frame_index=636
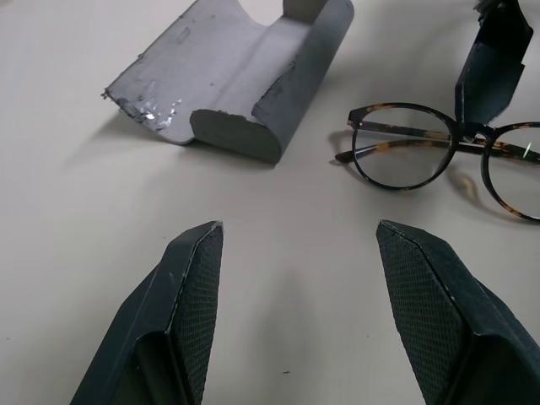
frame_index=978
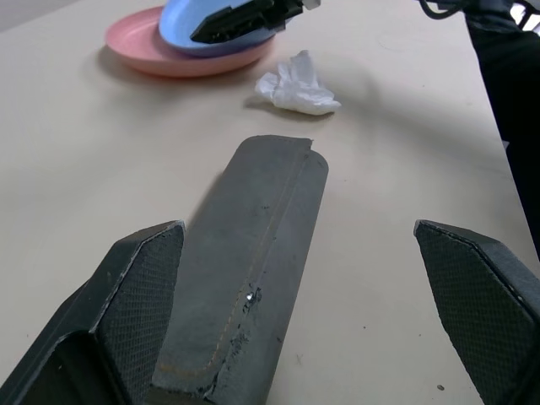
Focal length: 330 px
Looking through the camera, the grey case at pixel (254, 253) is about 15.5 centimeters away.
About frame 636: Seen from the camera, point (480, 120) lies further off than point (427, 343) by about 10.4 centimeters.
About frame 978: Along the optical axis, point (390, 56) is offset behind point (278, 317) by 24.2 centimeters.
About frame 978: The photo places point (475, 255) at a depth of 7.3 centimeters.
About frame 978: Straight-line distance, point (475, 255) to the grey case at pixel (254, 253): 9.8 centimeters.
